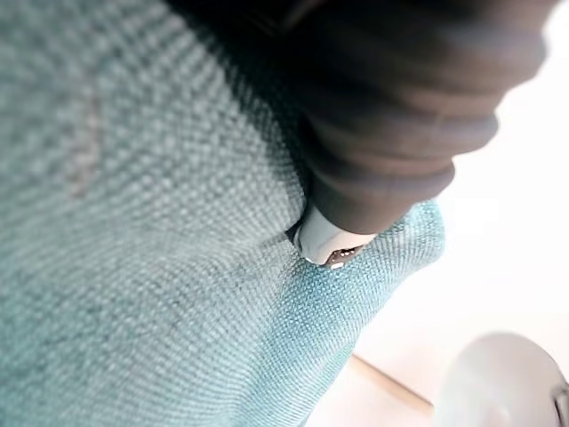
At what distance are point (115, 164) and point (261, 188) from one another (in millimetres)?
33

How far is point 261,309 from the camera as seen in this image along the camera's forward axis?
102 mm

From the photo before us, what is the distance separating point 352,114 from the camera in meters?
0.06

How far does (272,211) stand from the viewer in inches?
3.04

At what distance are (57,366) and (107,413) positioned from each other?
0.078 feet

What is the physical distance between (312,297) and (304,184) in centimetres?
5.2

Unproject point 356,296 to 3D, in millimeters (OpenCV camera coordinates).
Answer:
(28, 33, 116)

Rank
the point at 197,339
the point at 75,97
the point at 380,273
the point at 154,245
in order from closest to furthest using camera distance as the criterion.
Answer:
the point at 75,97, the point at 154,245, the point at 197,339, the point at 380,273

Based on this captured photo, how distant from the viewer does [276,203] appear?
0.08m

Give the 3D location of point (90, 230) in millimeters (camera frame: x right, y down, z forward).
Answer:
(-40, 2, 54)

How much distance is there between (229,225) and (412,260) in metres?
0.08

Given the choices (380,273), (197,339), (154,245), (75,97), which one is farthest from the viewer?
(380,273)

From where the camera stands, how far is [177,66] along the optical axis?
5.1cm

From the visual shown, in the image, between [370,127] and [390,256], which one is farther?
[390,256]

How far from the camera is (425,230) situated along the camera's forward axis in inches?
4.31

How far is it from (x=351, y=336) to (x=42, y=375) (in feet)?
0.36

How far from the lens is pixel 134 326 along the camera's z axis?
0.242 ft

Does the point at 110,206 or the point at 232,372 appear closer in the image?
the point at 110,206

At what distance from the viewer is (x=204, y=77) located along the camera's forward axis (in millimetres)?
54

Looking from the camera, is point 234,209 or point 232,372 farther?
point 232,372

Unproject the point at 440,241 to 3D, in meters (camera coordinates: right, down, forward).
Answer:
(0.062, 0.009, 0.113)

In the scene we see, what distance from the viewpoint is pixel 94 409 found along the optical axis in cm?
7.3

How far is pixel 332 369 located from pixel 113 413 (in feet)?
0.32
